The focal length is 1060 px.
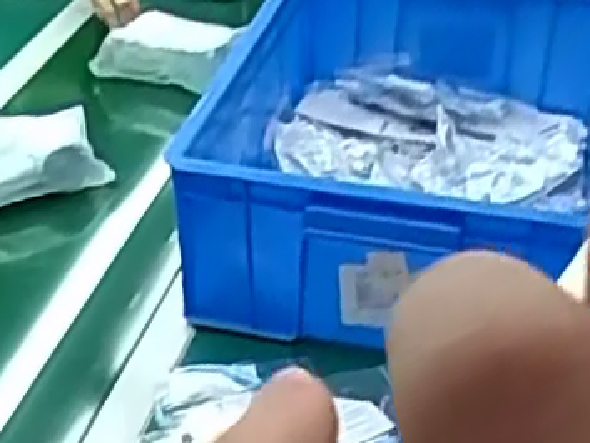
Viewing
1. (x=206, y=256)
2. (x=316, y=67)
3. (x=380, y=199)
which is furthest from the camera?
(x=316, y=67)

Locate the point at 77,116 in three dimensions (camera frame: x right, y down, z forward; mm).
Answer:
(-219, -106, 1066)

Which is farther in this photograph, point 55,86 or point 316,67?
point 55,86

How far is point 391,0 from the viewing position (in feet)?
3.637

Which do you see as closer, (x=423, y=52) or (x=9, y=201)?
(x=9, y=201)

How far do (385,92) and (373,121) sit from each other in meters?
0.031

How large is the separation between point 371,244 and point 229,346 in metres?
0.154

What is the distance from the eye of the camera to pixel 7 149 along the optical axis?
1008 mm

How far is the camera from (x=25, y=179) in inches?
40.08

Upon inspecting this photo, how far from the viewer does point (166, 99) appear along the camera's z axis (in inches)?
47.63

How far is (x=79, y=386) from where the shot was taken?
3.820 ft

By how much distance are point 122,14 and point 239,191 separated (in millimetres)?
481

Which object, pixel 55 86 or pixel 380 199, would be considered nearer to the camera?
pixel 380 199

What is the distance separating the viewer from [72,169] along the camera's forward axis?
3.378 ft

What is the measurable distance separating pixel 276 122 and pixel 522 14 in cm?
26.3

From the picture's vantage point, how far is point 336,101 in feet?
3.644

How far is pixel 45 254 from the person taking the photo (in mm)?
1083

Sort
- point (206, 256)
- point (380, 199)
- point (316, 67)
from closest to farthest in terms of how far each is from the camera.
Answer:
point (380, 199) → point (206, 256) → point (316, 67)

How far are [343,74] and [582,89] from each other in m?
0.246

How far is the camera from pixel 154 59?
120.4cm

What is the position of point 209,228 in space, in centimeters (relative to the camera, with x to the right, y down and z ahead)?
(-6.6, 0.5, 82.2)

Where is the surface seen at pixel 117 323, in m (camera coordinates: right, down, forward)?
(-0.197, 0.113, 1.166)

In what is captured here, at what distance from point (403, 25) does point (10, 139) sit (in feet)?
1.383
